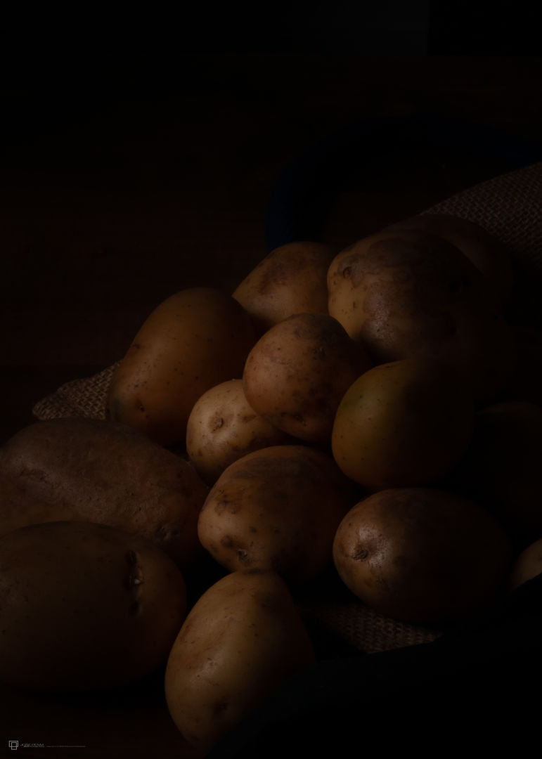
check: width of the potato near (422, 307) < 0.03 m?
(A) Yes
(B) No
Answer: (B) No
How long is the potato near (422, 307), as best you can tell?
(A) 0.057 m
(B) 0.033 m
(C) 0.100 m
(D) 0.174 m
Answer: (C) 0.100 m
